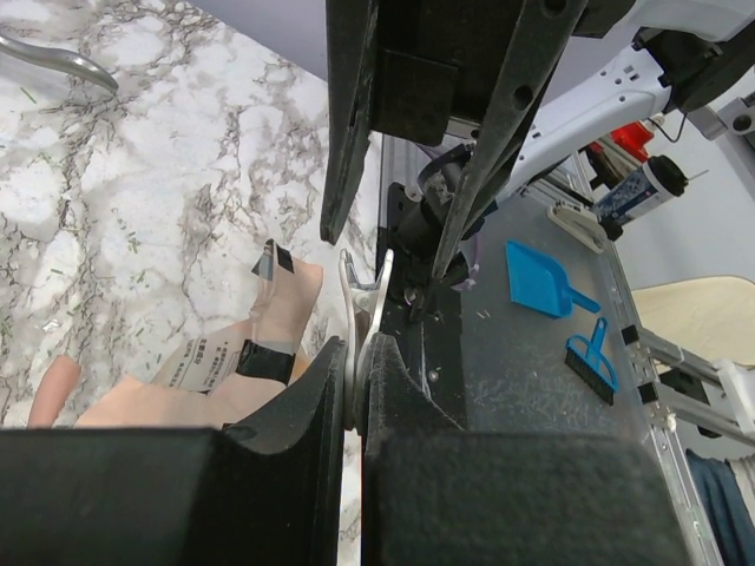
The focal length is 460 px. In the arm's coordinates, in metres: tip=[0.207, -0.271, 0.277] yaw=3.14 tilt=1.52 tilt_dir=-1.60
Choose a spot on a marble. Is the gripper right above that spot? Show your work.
Marble: pixel (145, 195)
Where the gripper would land: (182, 504)
Offset right in the picture ~ -0.097 m
Offset up in the picture ~ 0.260 m
Picture right, in the arm's axes = (cos(yaw), sin(yaw)) = (cos(3.14), sin(3.14)) = (-1.000, 0.002)
Picture up, in the arm's axes = (-sin(yaw), cos(yaw)) = (-0.002, -1.000)
Move = offset right * picture right + offset up * picture up = -0.097 * (-1.000, 0.002) + 0.260 * (-0.002, -1.000) = (0.096, -0.260) m
Goal = tip + move = (0.207, -0.271) + (0.096, -0.260) = (0.303, -0.531) m
Distance to move = sqrt(0.096**2 + (-0.260)**2) = 0.277 m
Lined up (within 0.02 m)? 0.277 >= 0.02, so no
